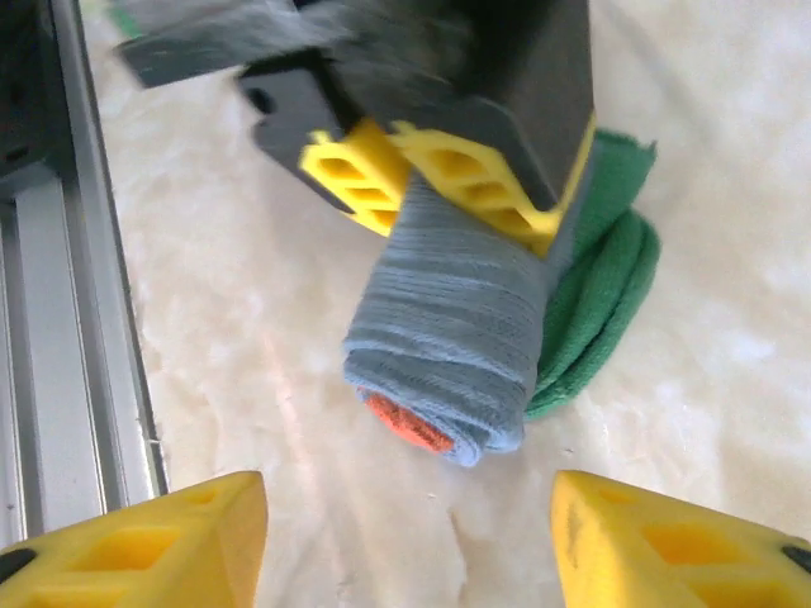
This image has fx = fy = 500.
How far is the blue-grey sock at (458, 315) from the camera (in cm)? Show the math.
True span ≈ 4.2 cm
Edges: (366, 290), (541, 338)
Span in the image = sqrt((541 - 366)^2 + (338 - 290)^2) = 181 px
Depth = focal length * true span / span in the image = 500 * 4.2 / 181 = 11.6 cm
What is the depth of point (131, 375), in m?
0.174
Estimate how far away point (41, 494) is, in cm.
16.5
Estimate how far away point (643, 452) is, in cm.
14.3
